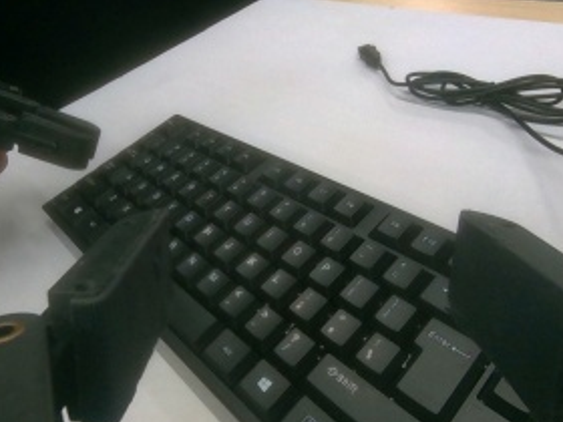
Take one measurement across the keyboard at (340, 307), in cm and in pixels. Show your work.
Actual size ≈ 12.5 cm
Edge pixels: (230, 409), (431, 224)
Size in pixels = √((431 − 230)² + (409 − 224)²) = 273 px
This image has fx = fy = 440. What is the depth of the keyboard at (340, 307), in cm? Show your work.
Depth = focal length × actual size / size in pixels = 440 × 12.5 / 273 = 20.1 cm
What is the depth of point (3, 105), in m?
0.27
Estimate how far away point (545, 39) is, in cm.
35.9
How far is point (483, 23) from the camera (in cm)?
40.6
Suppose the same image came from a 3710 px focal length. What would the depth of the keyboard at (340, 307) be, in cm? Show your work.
Depth = focal length × actual size / size in pixels = 3710 × 12.5 / 273 = 169.9 cm
